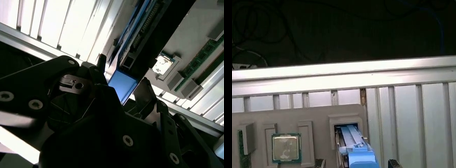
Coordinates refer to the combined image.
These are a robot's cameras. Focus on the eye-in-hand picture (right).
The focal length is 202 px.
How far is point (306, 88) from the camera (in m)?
0.278
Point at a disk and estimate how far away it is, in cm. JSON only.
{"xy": [362, 161], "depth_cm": 12.5}
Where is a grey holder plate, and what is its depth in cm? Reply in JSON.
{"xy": [318, 117], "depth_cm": 26.9}
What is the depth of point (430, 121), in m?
0.287
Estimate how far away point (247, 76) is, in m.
0.272
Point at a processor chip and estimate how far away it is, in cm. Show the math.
Position in the image: (286, 148)
Opposite edges: (286, 133), (287, 162)
Size in the image = √((287 − 286)² + (162 − 133)²) = 29 px
Actual size ≈ 3.6 cm
Depth = focal length × actual size ÷ size in the image = 202 × 3.6 ÷ 29 = 25.1 cm
